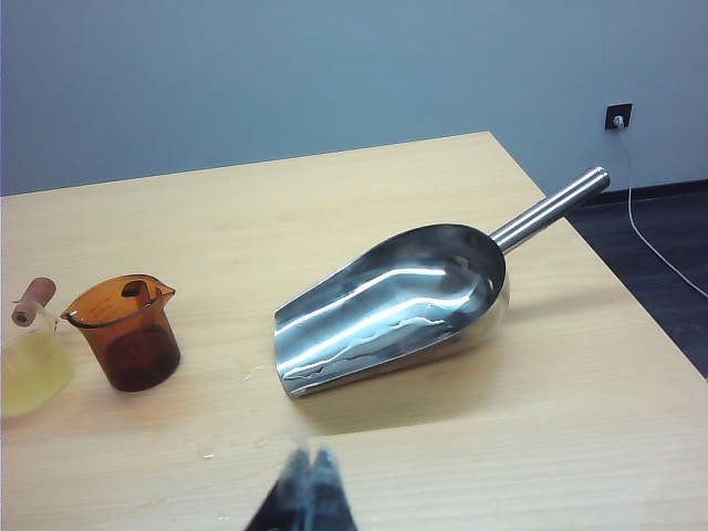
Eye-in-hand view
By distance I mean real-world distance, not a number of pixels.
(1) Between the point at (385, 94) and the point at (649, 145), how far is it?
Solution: 1083 mm
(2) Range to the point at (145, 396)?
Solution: 346 mm
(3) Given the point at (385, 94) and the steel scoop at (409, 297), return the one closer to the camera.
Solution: The steel scoop at (409, 297)
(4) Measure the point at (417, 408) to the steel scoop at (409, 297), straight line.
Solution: 82 mm
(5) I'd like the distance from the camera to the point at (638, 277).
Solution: 1625 mm
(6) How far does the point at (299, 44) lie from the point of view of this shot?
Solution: 1594 mm
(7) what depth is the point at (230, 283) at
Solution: 457 mm
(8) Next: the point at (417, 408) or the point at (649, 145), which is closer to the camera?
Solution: The point at (417, 408)
